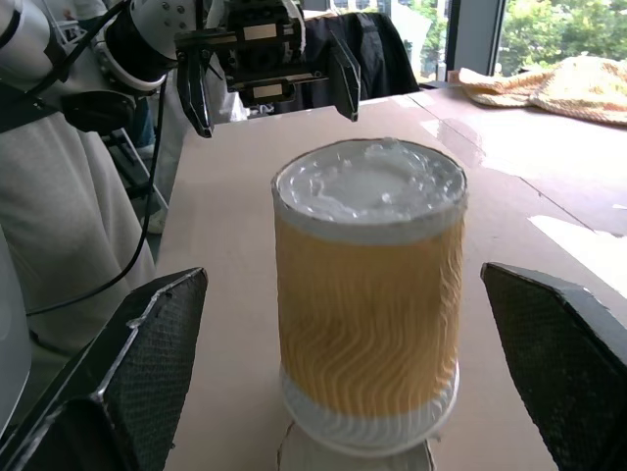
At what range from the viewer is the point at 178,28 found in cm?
30.5

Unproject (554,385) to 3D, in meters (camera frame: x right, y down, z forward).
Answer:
(0.046, 0.028, 0.072)

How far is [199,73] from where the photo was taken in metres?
0.221

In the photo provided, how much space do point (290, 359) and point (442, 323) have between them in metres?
0.050

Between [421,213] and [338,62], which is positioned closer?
[421,213]

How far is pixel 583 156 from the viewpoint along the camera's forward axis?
396 millimetres

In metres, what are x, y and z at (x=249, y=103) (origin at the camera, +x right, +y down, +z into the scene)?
(-0.041, -0.091, 0.266)

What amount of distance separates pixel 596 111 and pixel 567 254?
0.316 m

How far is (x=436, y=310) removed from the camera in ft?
0.352

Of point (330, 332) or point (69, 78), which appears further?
point (69, 78)

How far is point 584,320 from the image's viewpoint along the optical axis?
0.213 feet

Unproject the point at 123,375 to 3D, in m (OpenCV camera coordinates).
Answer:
(-0.029, 0.022, 0.061)

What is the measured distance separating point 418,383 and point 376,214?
5.3 cm

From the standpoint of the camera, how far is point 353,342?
10.8 centimetres

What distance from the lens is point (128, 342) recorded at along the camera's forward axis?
2.49 inches

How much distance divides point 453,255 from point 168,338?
7.5 centimetres

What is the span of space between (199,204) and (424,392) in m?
0.308

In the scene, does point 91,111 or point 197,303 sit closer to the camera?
point 197,303

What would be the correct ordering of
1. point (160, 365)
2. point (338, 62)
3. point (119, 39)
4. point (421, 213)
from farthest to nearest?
1. point (119, 39)
2. point (338, 62)
3. point (421, 213)
4. point (160, 365)

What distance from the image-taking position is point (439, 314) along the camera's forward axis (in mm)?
108

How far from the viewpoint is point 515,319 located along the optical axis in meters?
0.085

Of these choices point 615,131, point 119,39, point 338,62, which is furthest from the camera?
point 615,131

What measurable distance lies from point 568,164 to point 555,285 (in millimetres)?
381
